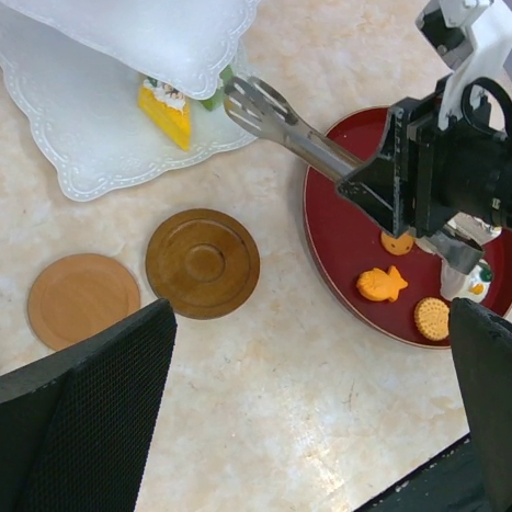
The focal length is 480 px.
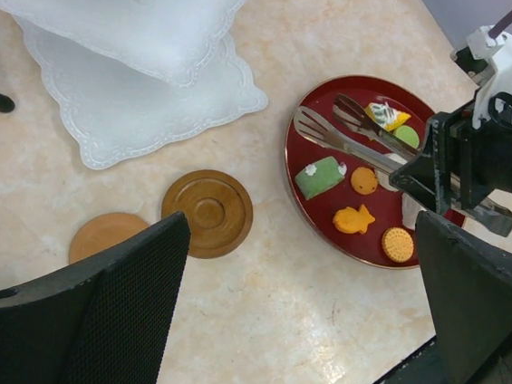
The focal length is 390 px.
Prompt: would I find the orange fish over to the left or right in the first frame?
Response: right

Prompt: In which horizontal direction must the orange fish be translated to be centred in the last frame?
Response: left

